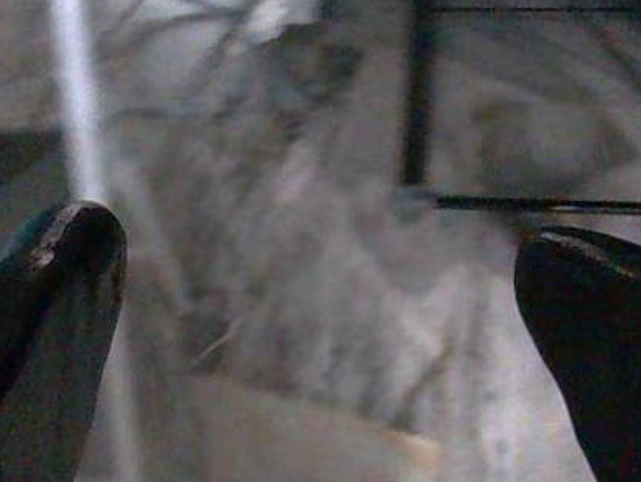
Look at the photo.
For this image, determine the depth of the surface at (14, 351). 6.2 cm
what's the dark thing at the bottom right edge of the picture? a black gripper finger
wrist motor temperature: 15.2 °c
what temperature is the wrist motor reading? the wrist motor is reading 15.2 °c.
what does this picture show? it's a blurry view past two black gripper fingertips of a greyish, crumpled-looking surface, with a pale streak on the left and thin dark bars at the upper right.
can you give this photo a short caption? a blurry close-up between two dark gripper fingers, with a mottled grey surface behind them.
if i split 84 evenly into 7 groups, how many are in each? there are 12 in each group.
I want the one farther from the camera, the surface at (389, 290) or the surface at (565, 258). the surface at (389, 290)
From the camera's point of view, is the point at (298, 272) more than 70 cm away? (yes/no) yes
